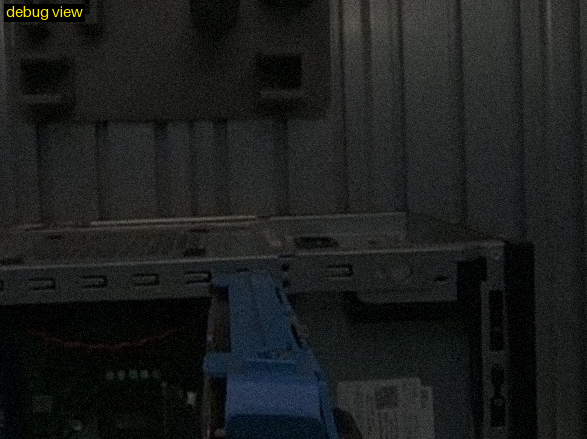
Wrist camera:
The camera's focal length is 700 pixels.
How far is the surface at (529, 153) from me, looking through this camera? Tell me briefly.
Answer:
48.5 cm, roughly.
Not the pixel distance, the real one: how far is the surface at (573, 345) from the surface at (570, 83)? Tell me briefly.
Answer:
Roughly 17.7 cm in a straight line.
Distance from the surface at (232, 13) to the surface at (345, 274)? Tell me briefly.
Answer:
About 19.8 cm apart.
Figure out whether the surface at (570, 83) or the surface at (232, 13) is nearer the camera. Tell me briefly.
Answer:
The surface at (232, 13) is in front.
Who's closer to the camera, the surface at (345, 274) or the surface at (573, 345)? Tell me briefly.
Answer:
Pretty sure it's the surface at (345, 274).
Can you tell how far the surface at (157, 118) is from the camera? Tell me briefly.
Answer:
Depth: 44.8 cm.
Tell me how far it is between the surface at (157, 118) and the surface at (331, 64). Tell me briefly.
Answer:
Estimated: 12.2 cm.
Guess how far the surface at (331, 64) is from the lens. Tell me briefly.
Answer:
46.5 cm from the camera.
